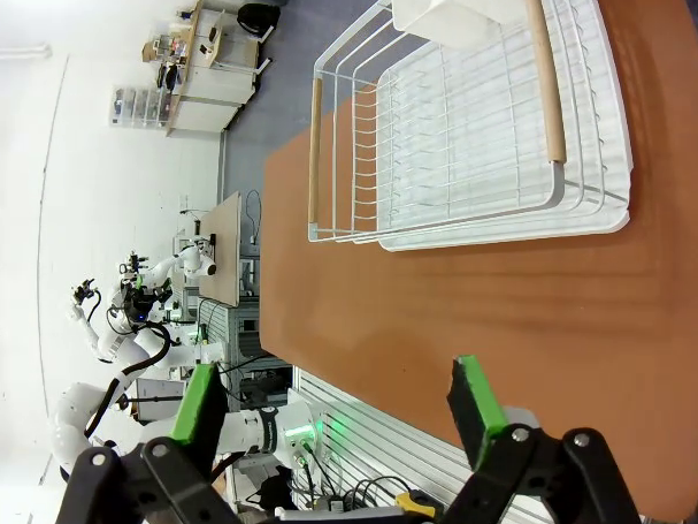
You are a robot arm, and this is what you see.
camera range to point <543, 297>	16.9 inches.
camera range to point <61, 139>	171.4 inches.
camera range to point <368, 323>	29.1 inches.
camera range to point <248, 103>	199.9 inches.
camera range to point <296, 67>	146.9 inches.
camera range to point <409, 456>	29.6 inches.
